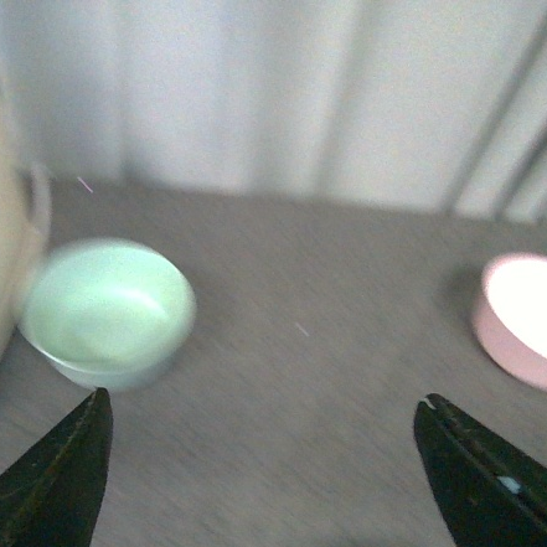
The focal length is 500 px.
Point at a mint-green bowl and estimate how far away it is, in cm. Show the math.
Pixel: (108, 313)
Opposite edges: (42, 269), (173, 354)
Span in the image = sqrt((173 - 42)^2 + (354 - 269)^2) = 156 px
Real span ≈ 12.5 cm
Distance = focal length * real span / span in the image = 500 * 12.5 / 156 = 40.1 cm
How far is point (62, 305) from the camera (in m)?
0.401
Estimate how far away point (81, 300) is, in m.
0.414
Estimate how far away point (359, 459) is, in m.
0.362
